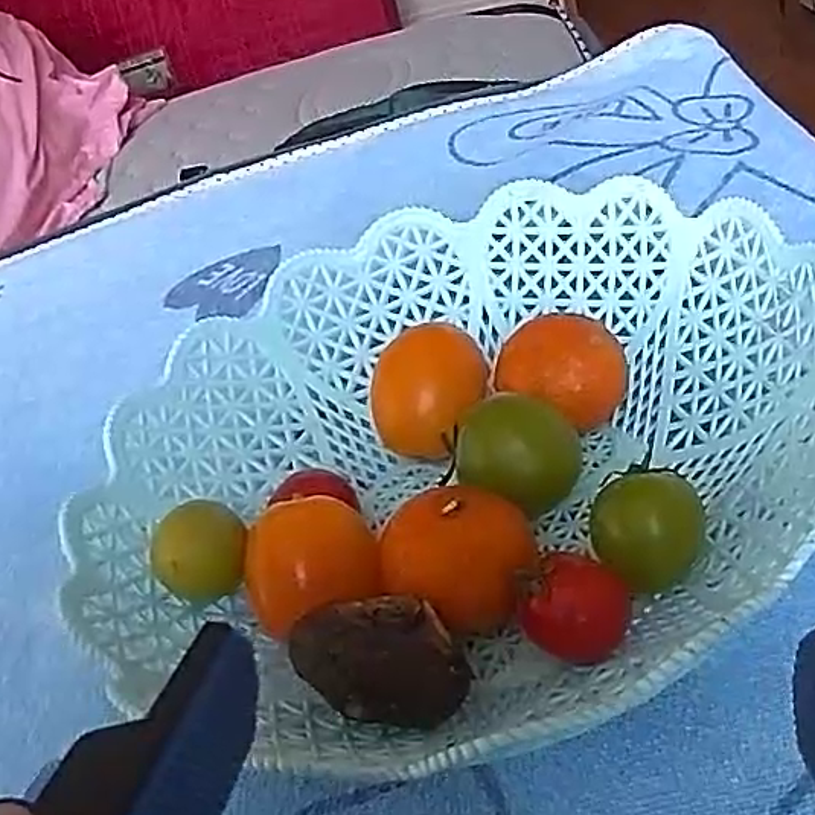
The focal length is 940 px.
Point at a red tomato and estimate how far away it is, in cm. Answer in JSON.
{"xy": [573, 608], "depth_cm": 21.0}
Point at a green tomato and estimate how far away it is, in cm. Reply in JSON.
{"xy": [649, 518], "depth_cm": 22.2}
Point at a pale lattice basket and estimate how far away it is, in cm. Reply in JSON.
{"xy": [751, 373], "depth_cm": 25.8}
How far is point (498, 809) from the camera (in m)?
0.197
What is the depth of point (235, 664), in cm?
11.2
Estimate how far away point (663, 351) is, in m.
0.288
